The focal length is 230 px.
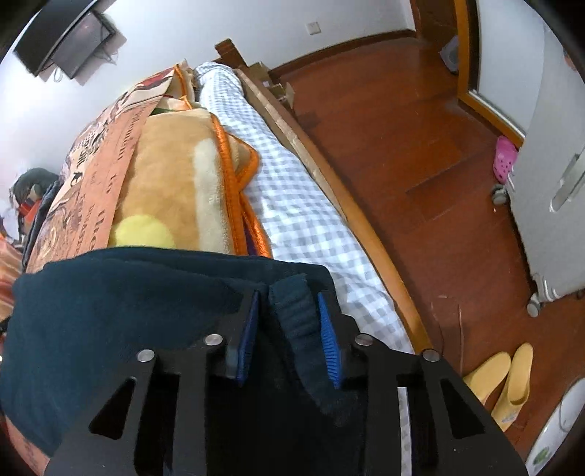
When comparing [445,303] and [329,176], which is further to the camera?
[445,303]

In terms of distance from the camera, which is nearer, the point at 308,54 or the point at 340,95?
the point at 340,95

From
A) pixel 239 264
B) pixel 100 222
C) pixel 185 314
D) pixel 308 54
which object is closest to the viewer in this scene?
pixel 185 314

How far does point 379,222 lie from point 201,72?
28.42 inches

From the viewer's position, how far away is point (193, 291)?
111 millimetres

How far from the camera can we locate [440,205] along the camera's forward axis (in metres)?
0.556

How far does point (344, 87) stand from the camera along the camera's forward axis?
3.091ft

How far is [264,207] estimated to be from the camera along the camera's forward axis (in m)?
0.201

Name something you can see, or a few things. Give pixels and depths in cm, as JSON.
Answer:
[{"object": "checked sheet", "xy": [292, 205], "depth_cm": 21.4}, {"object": "wooden floor", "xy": [421, 164], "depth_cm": 62.8}]

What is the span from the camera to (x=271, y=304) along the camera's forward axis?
0.115 meters

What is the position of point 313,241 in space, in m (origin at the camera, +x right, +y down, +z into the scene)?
(0.024, -0.001, 0.186)

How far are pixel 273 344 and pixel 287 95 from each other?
2.703ft

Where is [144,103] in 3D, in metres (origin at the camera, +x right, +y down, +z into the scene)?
(-0.236, -0.236, 0.271)

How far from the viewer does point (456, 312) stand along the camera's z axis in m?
0.440

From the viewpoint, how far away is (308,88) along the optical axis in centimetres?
103.9

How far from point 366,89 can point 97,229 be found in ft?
3.907

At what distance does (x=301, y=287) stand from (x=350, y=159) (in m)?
0.740

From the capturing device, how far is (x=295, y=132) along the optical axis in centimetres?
33.9
